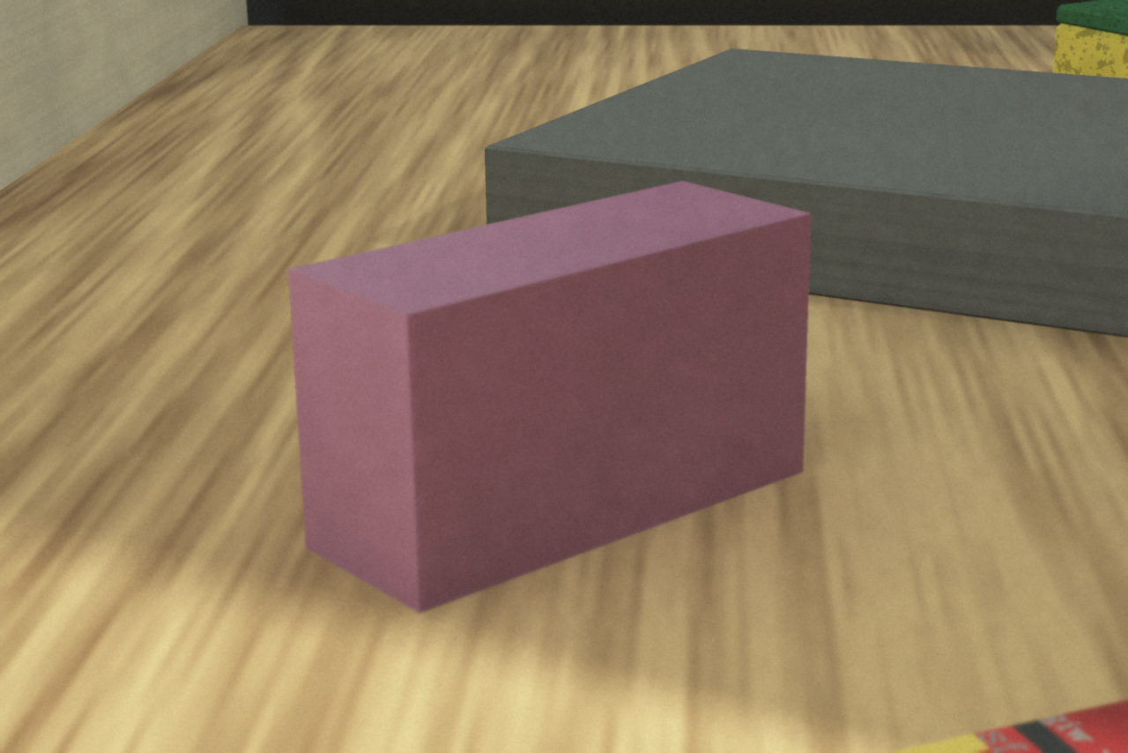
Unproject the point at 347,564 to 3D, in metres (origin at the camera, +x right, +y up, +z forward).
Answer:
(-0.035, -0.030, 0.308)

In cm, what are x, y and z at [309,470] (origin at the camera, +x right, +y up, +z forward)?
(-4.1, -1.5, 31.0)

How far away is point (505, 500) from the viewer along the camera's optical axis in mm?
299

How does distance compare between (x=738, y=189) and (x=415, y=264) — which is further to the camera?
(x=738, y=189)

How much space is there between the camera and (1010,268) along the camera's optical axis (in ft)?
1.382

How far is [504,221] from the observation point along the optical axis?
32.6 centimetres

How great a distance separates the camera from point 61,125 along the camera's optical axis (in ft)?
1.983

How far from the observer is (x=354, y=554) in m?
0.305

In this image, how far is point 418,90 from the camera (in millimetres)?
687

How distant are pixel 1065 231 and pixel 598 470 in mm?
152

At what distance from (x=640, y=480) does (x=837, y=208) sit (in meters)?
0.140

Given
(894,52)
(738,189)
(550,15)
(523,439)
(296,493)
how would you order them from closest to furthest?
1. (523,439)
2. (296,493)
3. (738,189)
4. (894,52)
5. (550,15)

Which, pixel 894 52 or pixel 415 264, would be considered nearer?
pixel 415 264

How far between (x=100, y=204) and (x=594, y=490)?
0.889 feet

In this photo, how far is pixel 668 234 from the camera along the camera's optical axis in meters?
0.318

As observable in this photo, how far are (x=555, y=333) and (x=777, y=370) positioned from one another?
0.053 metres

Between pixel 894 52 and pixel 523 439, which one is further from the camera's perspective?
pixel 894 52

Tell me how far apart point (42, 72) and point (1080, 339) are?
13.11 inches

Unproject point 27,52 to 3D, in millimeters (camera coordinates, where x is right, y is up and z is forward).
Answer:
(-161, 97, 574)

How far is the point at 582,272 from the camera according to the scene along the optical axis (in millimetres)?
298

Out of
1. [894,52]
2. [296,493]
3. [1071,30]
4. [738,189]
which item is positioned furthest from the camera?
[894,52]

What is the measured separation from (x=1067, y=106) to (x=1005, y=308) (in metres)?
0.111

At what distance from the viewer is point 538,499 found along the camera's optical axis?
11.97 inches
